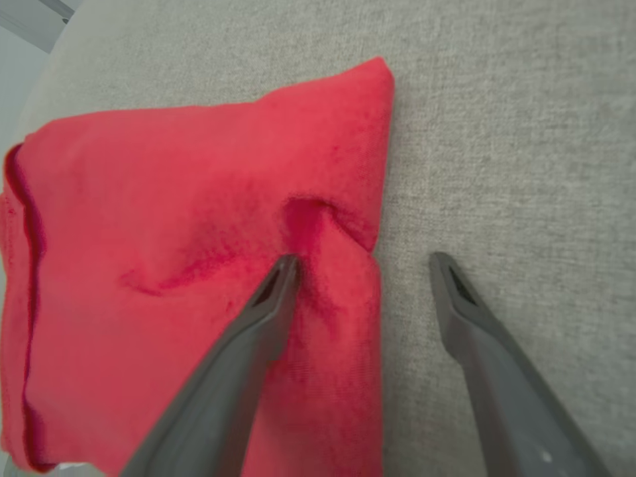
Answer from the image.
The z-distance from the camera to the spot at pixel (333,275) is 101 millimeters.
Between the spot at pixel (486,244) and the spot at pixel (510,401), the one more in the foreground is the spot at pixel (510,401).
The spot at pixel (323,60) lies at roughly 136 millimeters from the camera.
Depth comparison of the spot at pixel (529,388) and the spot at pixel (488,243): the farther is the spot at pixel (488,243).
